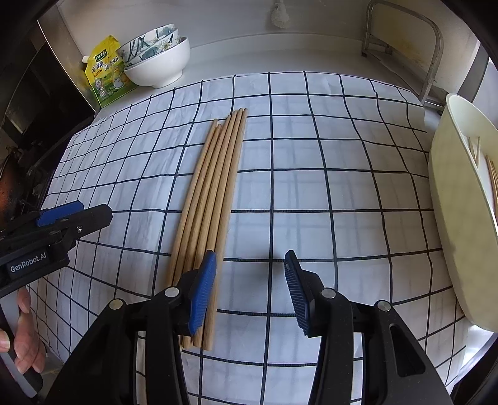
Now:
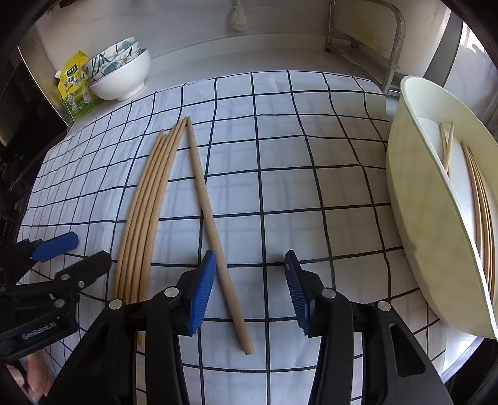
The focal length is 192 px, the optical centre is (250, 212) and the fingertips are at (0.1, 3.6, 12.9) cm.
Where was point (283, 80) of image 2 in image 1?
[335, 83]
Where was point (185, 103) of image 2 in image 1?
[238, 94]
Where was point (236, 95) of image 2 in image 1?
[290, 93]
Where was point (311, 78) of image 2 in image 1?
[360, 84]
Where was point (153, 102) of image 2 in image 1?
[200, 91]
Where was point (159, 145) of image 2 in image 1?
[215, 134]
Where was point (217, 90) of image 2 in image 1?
[271, 85]
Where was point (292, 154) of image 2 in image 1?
[352, 156]
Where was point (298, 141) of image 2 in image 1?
[356, 145]
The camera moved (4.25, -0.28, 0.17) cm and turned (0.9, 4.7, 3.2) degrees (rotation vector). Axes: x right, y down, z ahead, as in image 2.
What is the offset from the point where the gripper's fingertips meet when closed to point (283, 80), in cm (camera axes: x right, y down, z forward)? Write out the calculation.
Same point in image 1: (335, 83)
Lens distortion: too large to triangulate
Depth by eye ≈ 19.4 cm
Right of the camera ≈ 4.1 cm
Down from the camera ≈ -16.4 cm
From the fingertips = (right, down, depth) - fingertips = (4.1, -16.4, 19.4) - (0.1, 3.6, 12.9) = (4.0, -20.0, 6.5) cm
If I closed now, would that point be between the fingertips? no
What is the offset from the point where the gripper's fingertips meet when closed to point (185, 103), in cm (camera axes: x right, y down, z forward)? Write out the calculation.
Same point in image 1: (238, 94)
Lens distortion: too large to triangulate
Depth by eye ≈ 21.1 cm
Right of the camera ≈ -8.4 cm
Down from the camera ≈ -14.3 cm
From the fingertips = (right, down, depth) - fingertips = (-8.4, -14.3, 21.1) - (0.1, 3.6, 12.9) = (-8.5, -17.9, 8.2) cm
If I closed now, would that point be between the fingertips? no
